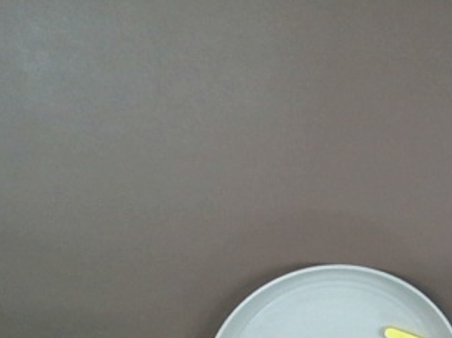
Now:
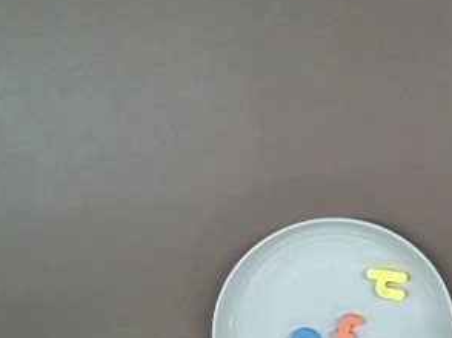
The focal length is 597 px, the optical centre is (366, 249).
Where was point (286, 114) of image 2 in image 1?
[342, 145]
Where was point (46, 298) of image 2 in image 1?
[24, 281]
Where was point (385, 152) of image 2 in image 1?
[434, 210]
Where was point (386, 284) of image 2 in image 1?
out of view
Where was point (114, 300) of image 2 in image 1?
[101, 300]
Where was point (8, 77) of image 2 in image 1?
[43, 29]
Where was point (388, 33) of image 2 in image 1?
out of view
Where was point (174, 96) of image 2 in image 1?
[226, 96]
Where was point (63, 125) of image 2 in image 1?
[93, 96]
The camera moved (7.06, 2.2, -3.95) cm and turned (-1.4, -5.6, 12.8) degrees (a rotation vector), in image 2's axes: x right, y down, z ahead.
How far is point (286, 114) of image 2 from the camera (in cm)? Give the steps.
Same point in image 1: (342, 145)
Lens distortion: small
With the camera's turn undone = (342, 145) rotated by (1.4, 5.6, -12.8) degrees = (376, 132)
Disparity in x = 376 - 286 = 90 px
Pixels from centre = 376 - 366 = 10 px
Depth = (focal length * move right - pixels from centre * move ahead) / disparity = (597 * 7.06 - 10 * (-3.95)) / 90 = (4214.82 - (-39.5)) / 90 = 4254.32 / 90 = 47.3 cm
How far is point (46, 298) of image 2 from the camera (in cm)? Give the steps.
Same point in image 1: (24, 281)
Lens distortion: small
With the camera's turn undone = (24, 281) rotated by (1.4, 5.6, -12.8) degrees = (111, 330)
Disparity in x = 111 - 46 = 65 px
Pixels from centre = 111 - 366 = -255 px
Depth = (focal length * move right - pixels from centre * move ahead) / disparity = (597 * 7.06 - (-255) * (-3.95)) / 65 = (4214.82 - 1007.25) / 65 = 3207.57 / 65 = 49.3 cm
